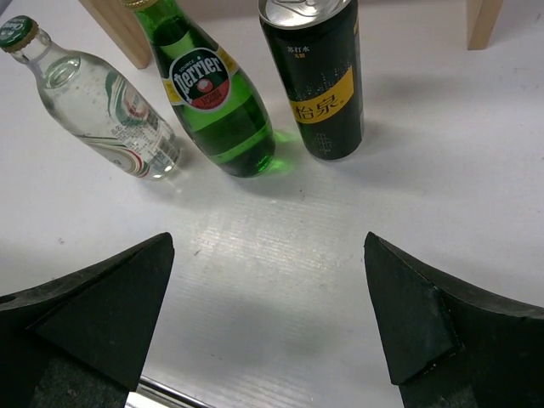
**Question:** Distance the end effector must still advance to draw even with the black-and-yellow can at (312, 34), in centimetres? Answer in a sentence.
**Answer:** The black-and-yellow can at (312, 34) lies ahead of the gripper tips, along the gripper axis, by 10.7 cm.

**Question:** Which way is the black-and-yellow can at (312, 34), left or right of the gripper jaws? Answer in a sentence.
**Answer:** In the photo, the black-and-yellow can at (312, 34) is found to the right of the gripper.

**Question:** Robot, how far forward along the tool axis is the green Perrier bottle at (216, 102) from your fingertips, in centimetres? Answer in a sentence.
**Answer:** Depth-wise, along the approach, the green Perrier bottle at (216, 102) lies in front of the fingers by 12.1 cm.

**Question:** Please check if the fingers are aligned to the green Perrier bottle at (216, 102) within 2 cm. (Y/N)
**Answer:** N

